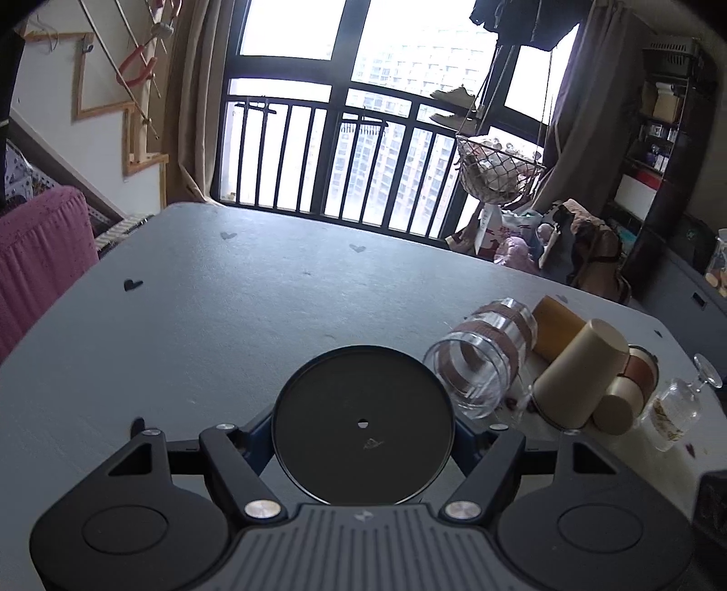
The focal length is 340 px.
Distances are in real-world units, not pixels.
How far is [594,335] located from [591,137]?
1884 mm

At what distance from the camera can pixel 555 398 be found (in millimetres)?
298

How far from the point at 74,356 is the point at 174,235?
25.7 centimetres

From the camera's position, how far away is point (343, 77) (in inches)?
58.04

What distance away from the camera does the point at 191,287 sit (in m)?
0.35

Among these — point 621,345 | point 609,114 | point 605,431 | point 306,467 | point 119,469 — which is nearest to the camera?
point 119,469

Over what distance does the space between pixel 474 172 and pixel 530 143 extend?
83.6 centimetres

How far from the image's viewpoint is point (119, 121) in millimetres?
671

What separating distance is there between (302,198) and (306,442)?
79.06 inches

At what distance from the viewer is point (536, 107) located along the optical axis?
1.45m

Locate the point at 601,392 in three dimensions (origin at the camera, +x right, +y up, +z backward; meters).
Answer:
(0.240, -0.061, -0.275)

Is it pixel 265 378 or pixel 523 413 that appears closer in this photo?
pixel 265 378

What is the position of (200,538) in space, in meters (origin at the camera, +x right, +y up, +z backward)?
(-0.029, -0.037, -0.048)

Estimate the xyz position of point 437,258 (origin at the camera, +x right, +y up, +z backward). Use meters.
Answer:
(0.123, 0.119, -0.538)

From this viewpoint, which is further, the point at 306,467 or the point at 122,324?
the point at 122,324

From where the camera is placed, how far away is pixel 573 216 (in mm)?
1103

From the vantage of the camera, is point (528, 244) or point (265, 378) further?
point (528, 244)

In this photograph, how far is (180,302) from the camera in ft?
1.06

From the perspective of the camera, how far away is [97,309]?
0.924 ft

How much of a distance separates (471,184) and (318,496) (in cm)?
135.3

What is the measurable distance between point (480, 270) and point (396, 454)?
48.9 cm

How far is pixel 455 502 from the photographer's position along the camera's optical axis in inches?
2.50

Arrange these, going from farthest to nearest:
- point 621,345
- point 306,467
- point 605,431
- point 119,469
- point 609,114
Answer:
point 609,114 → point 605,431 → point 621,345 → point 306,467 → point 119,469
